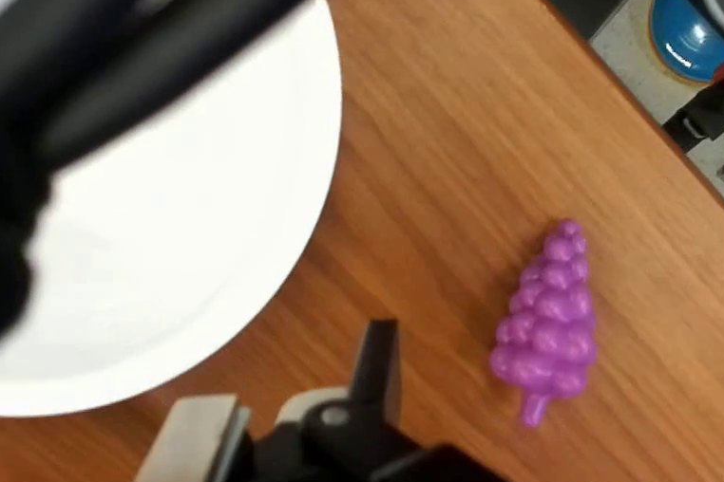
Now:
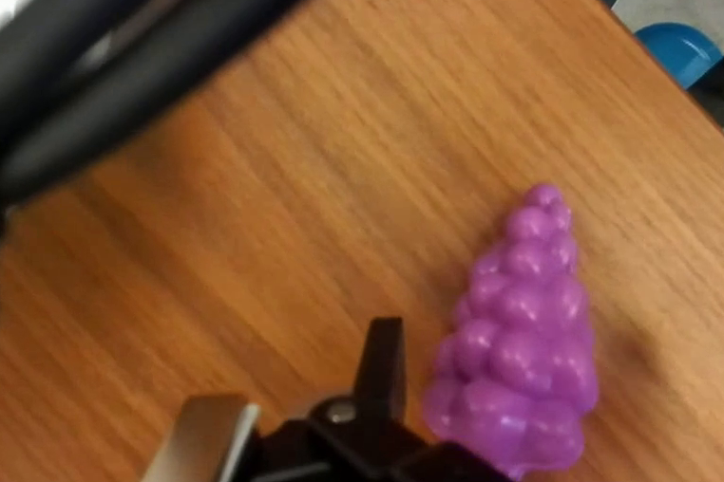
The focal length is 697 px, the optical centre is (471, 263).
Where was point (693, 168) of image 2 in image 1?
[672, 202]
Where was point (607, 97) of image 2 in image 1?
[616, 153]
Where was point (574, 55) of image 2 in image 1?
[594, 123]
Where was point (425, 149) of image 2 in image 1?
[492, 191]
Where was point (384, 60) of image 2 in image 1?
[465, 130]
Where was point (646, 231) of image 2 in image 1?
[638, 245]
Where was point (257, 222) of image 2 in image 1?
[385, 240]
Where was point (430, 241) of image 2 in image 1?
[495, 252]
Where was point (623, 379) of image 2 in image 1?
[618, 341]
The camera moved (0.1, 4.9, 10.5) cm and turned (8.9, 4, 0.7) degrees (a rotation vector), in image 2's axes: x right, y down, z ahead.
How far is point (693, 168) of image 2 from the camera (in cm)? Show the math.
In image 1: (672, 202)
Lens distortion: small
Corrected for the turn = (672, 202) rotated by (-8.9, -4, -0.7) degrees = (620, 309)
Disparity in y = 309 - 168 = 141 px
Pixels from centre = 309 - 263 = 46 px
Depth = (focal length * move down - pixels from centre * move ahead) / disparity = (697 * 4.9 - 46 * 10.5) / 141 = (3415.3 - 483) / 141 = 2932.3 / 141 = 20.8 cm
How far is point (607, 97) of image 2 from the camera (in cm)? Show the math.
In image 1: (616, 153)
Lens distortion: small
Corrected for the turn = (616, 153) rotated by (-8.9, -4, -0.7) degrees = (564, 261)
Disparity in y = 261 - 97 = 164 px
Pixels from centre = 261 - 263 = -2 px
Depth = (focal length * move down - pixels from centre * move ahead) / disparity = (697 * 4.9 - (-2) * 10.5) / 164 = (3415.3 - (-21)) / 164 = 3436.3 / 164 = 21.0 cm
